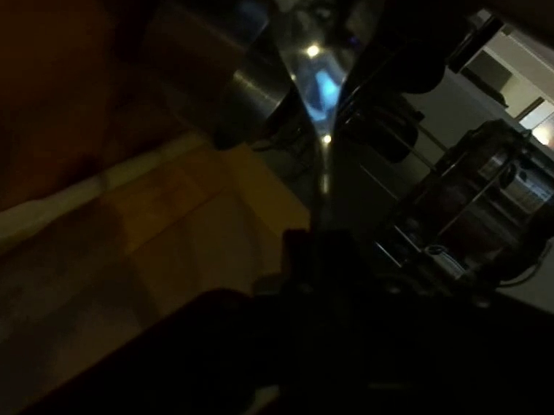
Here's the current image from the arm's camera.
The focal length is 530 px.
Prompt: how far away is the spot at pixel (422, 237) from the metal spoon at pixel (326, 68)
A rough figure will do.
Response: Approximately 34 centimeters.

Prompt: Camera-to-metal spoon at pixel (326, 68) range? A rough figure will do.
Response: Depth: 14 centimeters.

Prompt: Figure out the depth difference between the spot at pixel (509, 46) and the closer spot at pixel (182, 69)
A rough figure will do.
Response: Just about 161 centimeters.

